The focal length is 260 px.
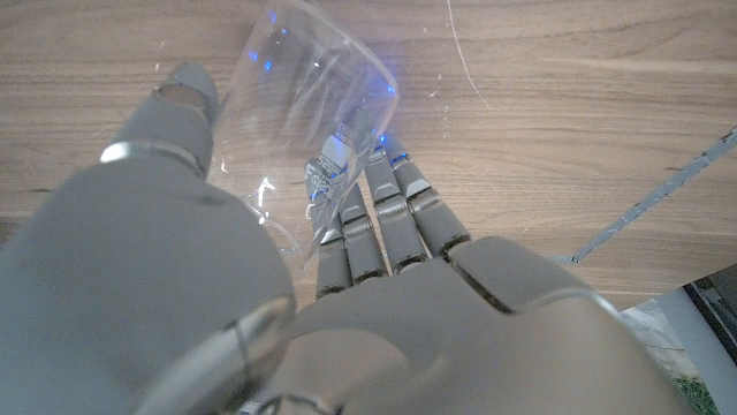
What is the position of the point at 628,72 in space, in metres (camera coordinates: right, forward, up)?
(0.175, 0.171, 0.086)

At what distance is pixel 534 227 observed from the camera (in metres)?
0.300

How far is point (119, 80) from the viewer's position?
0.614 feet

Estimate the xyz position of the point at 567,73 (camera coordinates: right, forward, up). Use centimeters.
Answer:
(13.7, 17.3, 8.6)

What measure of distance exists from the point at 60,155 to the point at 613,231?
1.911 ft

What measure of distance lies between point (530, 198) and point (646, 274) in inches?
11.01

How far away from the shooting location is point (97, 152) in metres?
0.240

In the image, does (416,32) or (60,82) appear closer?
(416,32)

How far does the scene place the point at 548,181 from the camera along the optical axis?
0.246 m

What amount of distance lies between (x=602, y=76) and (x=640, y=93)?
0.036 meters

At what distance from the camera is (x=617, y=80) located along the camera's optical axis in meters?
0.175

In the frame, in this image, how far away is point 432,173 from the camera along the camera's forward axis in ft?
0.800

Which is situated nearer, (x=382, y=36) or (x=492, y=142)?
(x=382, y=36)

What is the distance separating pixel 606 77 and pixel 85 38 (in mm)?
345

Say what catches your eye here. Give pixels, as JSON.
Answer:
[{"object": "beaker", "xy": [309, 93]}]

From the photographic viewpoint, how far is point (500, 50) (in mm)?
164

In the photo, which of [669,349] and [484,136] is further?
[669,349]

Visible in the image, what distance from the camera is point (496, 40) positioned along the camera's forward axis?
160mm
